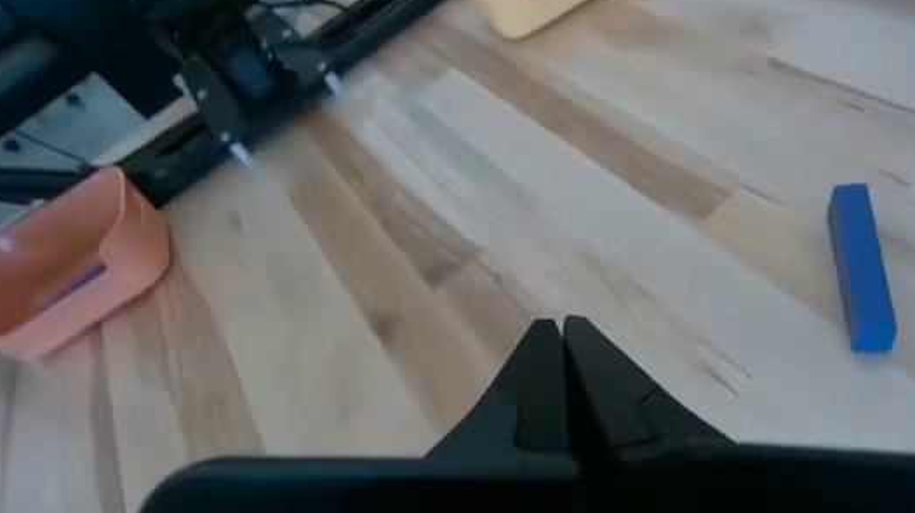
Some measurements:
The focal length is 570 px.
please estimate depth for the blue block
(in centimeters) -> 24.5
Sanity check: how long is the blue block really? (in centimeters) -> 8.0
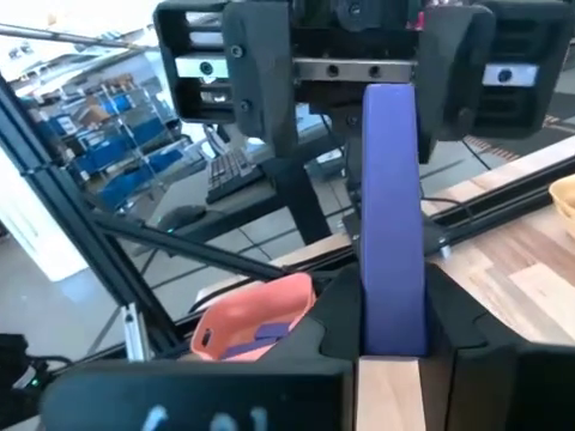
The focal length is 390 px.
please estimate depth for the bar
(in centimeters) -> 10.1
